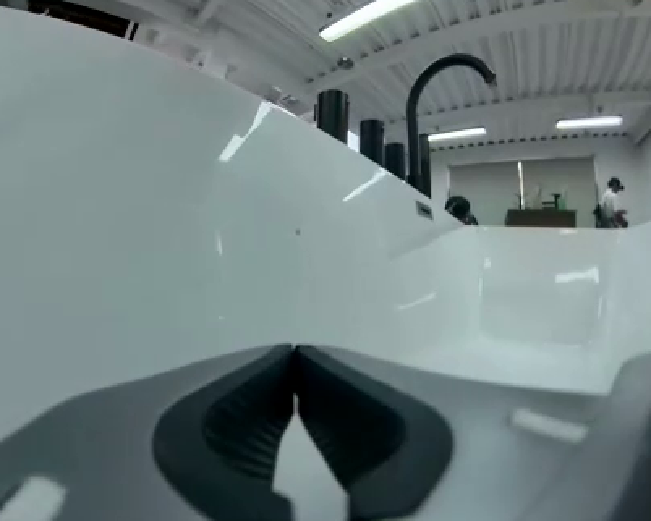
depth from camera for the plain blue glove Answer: The camera can't see the plain blue glove from here.
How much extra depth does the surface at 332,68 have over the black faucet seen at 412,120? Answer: 229.3 centimetres
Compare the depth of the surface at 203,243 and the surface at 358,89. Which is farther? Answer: The surface at 358,89
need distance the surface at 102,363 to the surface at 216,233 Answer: 9.5 centimetres
